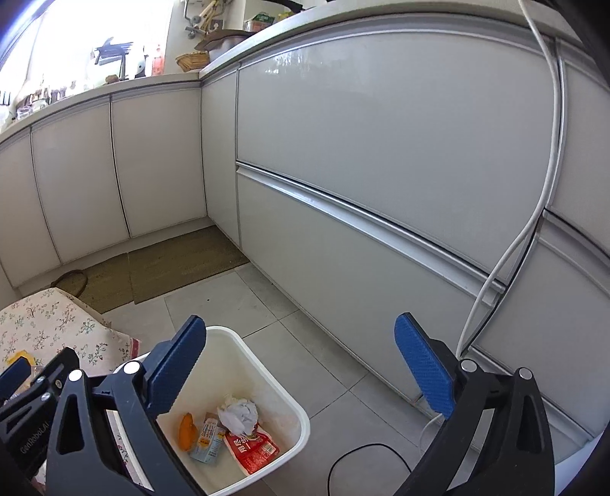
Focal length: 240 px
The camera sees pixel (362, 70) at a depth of 10.5 inches.
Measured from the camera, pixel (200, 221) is 43.5 inches away.
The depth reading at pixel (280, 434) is 13.6 inches.
